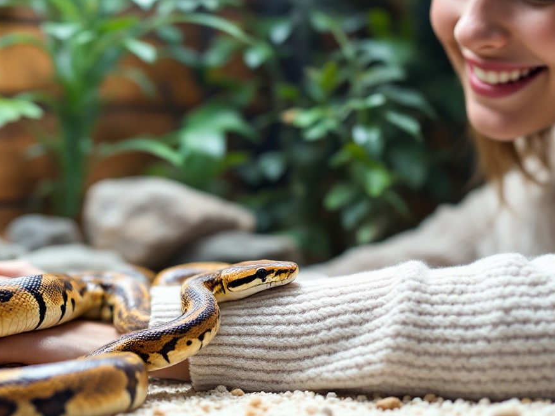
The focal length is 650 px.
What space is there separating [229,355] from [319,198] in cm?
220

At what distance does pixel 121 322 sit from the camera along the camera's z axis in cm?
161

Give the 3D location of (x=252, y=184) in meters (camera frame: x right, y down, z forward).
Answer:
(-0.15, -0.14, 3.81)

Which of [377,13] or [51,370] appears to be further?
[377,13]

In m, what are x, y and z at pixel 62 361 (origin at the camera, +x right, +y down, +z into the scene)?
(-0.48, 0.34, 1.45)

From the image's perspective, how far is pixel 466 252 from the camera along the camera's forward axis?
2.75 m

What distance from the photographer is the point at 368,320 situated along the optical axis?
4.65ft

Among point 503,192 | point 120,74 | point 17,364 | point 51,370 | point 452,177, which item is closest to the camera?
point 51,370

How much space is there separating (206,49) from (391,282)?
2518 mm

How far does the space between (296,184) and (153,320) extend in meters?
2.00

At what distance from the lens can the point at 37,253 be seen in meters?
2.57

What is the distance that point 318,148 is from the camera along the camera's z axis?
3.43m

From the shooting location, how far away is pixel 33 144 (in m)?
3.08

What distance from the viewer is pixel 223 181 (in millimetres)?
3762

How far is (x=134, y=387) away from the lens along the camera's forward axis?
1.27 meters

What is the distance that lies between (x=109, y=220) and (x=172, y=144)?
1.96 ft

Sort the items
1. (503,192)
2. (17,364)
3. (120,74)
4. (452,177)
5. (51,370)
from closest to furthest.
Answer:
(51,370)
(17,364)
(503,192)
(120,74)
(452,177)

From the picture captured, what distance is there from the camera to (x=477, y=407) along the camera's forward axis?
1269 mm

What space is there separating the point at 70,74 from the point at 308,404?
2136 mm

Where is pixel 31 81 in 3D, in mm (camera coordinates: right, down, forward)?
(-1147, -592, 3035)

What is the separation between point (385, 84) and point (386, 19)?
13.8 inches

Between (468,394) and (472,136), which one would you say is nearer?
(468,394)

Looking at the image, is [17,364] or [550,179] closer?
[17,364]
